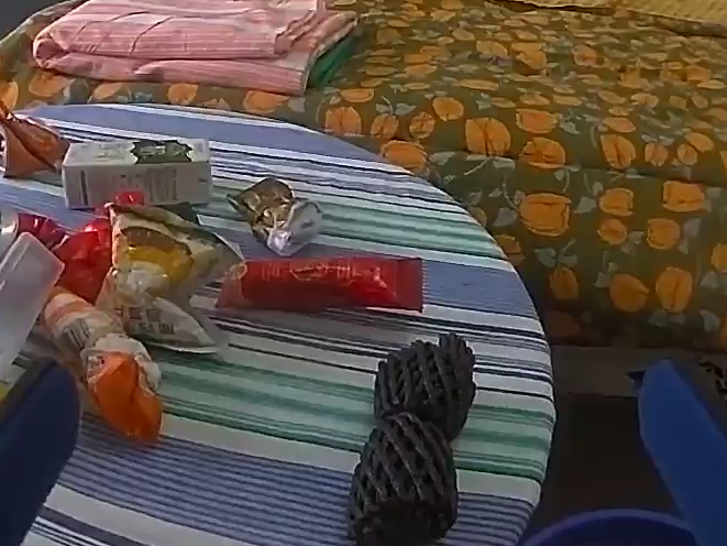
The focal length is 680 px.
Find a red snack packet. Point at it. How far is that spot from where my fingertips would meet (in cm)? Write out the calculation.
Where the fingertips would meet: at (360, 368), depth ≈ 12.9 cm
Red snack packet: at (298, 285), depth ≈ 40.3 cm
Ahead = object depth − fingertip depth = 40.3 − 12.9 = 27.4 cm
Right of the fingertips ≈ -3.5 cm
Down from the fingertips ≈ 2.6 cm
Distance = √(ahead² + right² + down²) = √(27.4² + (-3.5)² + 2.6²) = 27.7 cm
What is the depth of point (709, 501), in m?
0.082
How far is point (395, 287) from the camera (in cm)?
39.7
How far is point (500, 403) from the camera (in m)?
0.356
